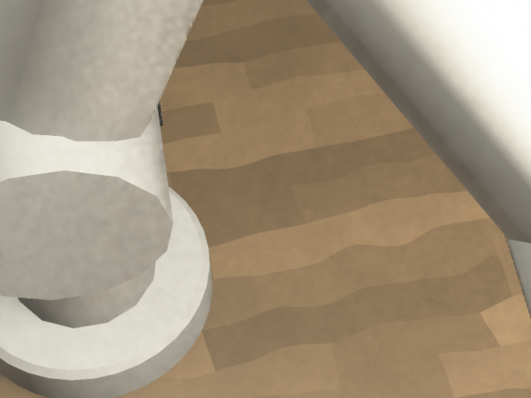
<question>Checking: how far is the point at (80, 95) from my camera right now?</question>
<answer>about 53.5 cm</answer>
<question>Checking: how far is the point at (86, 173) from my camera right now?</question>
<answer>about 55.1 cm</answer>
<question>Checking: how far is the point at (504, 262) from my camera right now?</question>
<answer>about 75.2 cm</answer>
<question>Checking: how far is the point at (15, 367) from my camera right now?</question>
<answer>about 68.8 cm</answer>
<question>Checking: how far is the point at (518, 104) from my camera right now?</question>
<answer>about 38.8 cm</answer>
